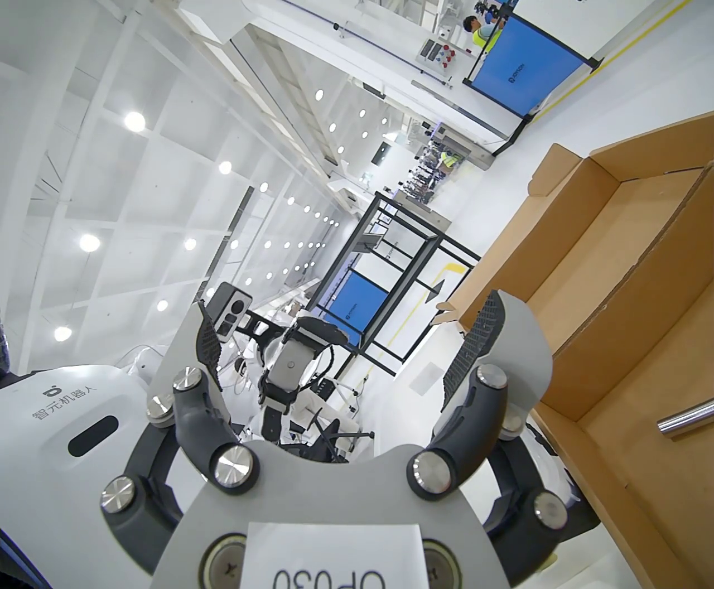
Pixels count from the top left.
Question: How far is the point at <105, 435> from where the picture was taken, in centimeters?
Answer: 31.5 cm

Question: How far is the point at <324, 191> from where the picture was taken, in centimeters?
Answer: 534.4 cm

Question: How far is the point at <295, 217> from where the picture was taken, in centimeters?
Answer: 533.8 cm

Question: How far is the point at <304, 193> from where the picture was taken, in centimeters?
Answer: 528.2 cm

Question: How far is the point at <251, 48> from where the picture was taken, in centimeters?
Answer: 315.5 cm

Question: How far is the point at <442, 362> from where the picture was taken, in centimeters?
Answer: 42.6 cm

